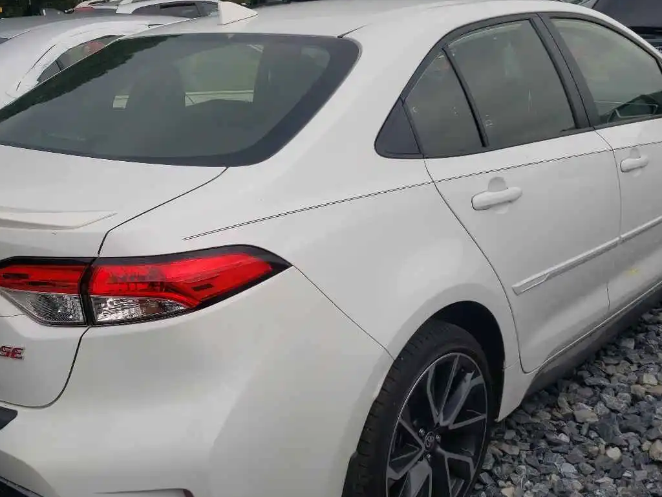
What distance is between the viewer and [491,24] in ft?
9.70

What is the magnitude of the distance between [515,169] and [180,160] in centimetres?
112

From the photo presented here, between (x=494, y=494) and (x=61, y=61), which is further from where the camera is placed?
(x=61, y=61)

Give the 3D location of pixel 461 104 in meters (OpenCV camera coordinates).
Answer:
(0.41, -0.45, 2.69)

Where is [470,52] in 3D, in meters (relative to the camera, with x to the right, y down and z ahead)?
(0.46, -0.64, 2.82)

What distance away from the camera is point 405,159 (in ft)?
7.79

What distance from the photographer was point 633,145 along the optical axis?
3420mm

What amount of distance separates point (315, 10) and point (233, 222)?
1353mm

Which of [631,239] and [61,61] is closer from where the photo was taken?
[631,239]

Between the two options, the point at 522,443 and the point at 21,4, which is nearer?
the point at 522,443

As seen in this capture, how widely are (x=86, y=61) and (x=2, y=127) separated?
533mm

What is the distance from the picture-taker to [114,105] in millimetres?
2591

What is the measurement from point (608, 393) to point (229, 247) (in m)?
2.26

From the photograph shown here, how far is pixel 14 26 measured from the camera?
5.67m

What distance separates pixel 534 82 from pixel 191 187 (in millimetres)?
1578

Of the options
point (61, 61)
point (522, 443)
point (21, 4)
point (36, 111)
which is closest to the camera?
point (36, 111)

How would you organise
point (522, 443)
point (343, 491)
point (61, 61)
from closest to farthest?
point (343, 491) < point (522, 443) < point (61, 61)

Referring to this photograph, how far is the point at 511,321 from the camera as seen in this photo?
2.70 m

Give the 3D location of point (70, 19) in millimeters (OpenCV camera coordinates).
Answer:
(-1728, -1519, 5538)

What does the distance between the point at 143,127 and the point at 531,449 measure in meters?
1.86

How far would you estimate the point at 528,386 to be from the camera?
2.94 metres

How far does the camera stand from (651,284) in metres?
3.77

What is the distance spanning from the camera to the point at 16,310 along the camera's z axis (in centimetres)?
186
